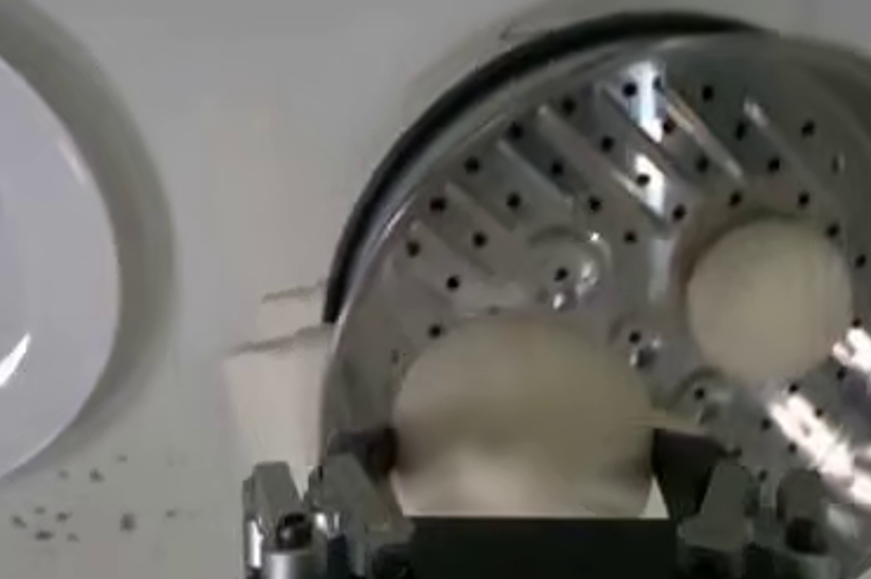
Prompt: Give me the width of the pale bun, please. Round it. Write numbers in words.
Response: Seven centimetres.

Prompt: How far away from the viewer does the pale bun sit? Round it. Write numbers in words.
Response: Thirty-four centimetres.

